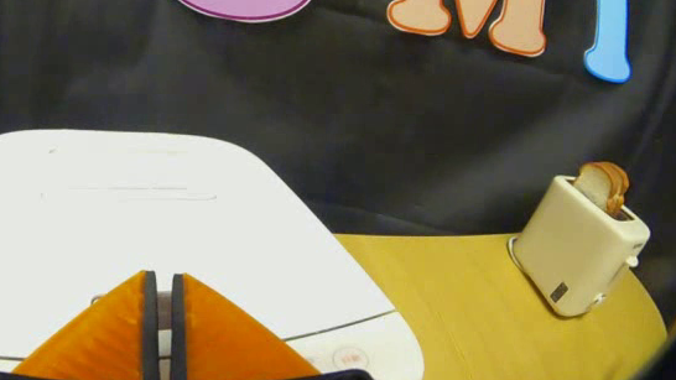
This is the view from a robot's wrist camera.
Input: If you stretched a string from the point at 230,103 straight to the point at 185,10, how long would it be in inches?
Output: About 7.0 in
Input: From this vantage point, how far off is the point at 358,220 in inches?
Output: About 29.5 in
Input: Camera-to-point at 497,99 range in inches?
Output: About 25.5 in
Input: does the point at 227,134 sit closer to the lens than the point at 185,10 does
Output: No
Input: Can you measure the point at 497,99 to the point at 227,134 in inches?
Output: About 18.6 in
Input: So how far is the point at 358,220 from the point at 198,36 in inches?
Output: About 18.2 in
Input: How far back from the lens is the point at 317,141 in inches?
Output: About 25.3 in
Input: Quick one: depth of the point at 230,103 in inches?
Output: About 22.8 in
